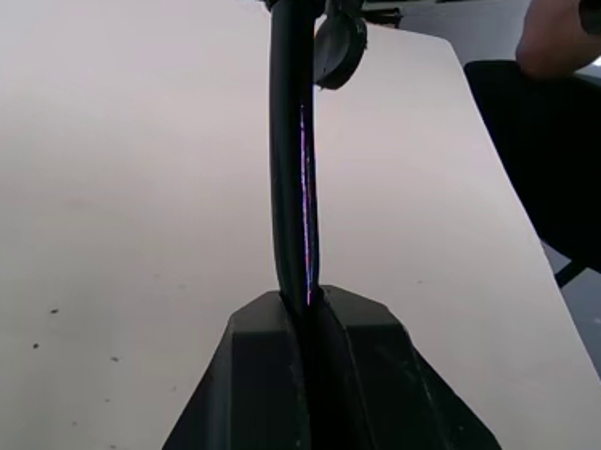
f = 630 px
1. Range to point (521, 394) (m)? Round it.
around 0.24 meters
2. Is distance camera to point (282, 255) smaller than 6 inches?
yes
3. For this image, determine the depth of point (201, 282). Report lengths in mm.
around 235 millimeters
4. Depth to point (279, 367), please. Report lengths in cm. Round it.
around 7 centimeters
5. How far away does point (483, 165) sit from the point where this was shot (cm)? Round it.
around 39 centimeters
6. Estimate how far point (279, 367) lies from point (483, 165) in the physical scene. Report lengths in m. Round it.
around 0.34 meters
